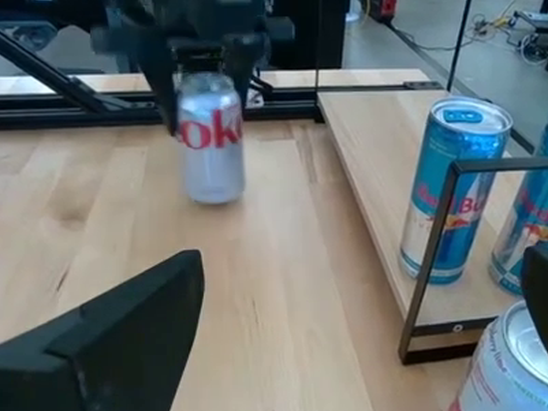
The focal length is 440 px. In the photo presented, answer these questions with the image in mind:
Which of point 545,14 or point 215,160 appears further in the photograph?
point 545,14

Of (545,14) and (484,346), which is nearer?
(484,346)

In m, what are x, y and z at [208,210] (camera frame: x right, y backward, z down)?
(-0.068, -0.484, 0.006)

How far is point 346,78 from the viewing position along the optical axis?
2.474ft

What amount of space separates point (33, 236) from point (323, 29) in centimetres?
227.0

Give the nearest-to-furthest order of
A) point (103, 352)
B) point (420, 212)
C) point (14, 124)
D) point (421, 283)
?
point (103, 352) < point (421, 283) < point (420, 212) < point (14, 124)

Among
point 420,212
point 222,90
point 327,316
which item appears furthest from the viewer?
point 222,90

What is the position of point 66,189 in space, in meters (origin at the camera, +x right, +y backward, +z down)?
(-0.229, -0.520, -0.019)

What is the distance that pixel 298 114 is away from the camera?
0.651m

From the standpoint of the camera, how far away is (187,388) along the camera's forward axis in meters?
0.325

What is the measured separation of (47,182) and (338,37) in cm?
224.1

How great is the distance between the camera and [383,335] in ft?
1.161

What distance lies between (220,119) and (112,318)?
0.367 meters

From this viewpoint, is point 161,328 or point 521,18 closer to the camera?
point 161,328

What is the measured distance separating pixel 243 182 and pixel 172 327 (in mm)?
404

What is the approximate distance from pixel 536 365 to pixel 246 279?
255 mm

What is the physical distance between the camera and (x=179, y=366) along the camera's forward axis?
94mm

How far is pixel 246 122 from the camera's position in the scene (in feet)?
2.126

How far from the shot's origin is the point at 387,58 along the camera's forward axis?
10.105 ft

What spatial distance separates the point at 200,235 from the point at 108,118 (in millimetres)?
279

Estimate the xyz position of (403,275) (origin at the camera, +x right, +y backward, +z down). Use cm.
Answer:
(10.3, -34.5, 5.5)

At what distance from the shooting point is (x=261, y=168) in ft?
1.804

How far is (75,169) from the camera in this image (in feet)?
1.807
